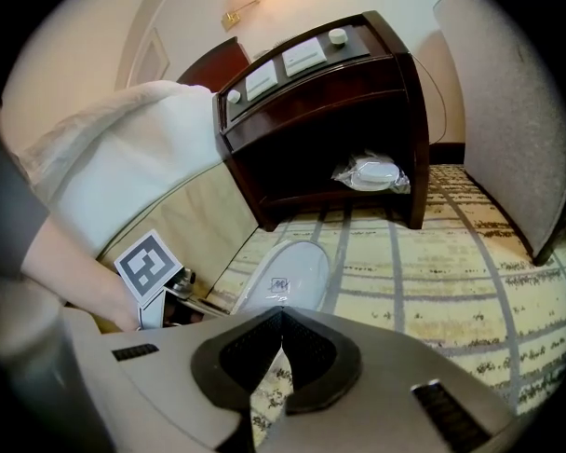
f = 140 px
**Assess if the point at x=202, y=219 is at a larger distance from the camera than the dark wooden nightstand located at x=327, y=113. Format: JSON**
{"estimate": true}

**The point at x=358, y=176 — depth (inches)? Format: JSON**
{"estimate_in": 10.1}

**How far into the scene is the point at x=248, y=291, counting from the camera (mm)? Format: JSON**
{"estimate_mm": 199}

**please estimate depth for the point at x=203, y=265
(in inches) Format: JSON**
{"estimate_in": 14.4}

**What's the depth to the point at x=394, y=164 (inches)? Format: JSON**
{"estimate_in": 9.8}

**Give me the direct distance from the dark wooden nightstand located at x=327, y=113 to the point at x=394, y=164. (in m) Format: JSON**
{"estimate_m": 0.177}

